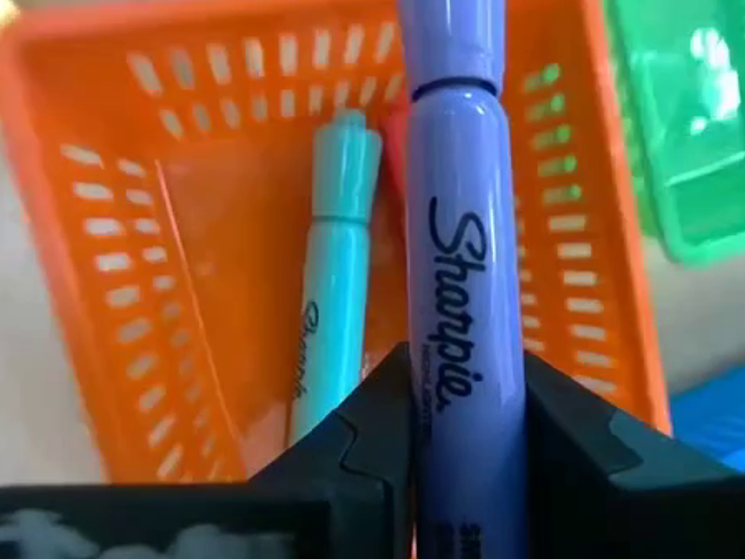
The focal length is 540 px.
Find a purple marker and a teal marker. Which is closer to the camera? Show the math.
Purple marker: pixel (452, 233), depth ~ 7.7 cm
Teal marker: pixel (329, 267), depth ~ 13.4 cm
Depths: 7.7 < 13.4
Answer: purple marker
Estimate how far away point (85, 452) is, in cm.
14.1
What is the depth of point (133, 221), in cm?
11.8
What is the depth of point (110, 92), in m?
0.103
